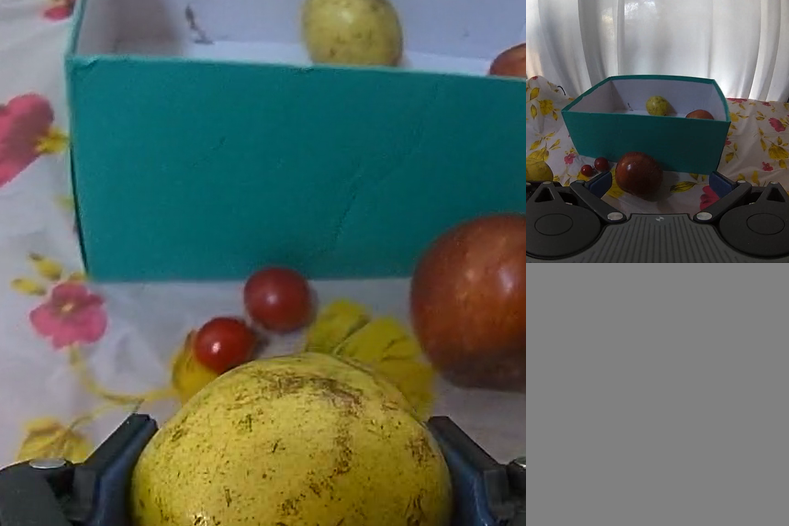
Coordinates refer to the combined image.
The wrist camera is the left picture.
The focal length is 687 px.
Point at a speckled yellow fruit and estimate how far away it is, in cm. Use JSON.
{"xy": [292, 484], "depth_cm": 9.7}
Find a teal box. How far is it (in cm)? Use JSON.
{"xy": [377, 172], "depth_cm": 25.8}
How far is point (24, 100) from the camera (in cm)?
37.0
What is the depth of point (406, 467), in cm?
10.5
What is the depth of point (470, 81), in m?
0.230
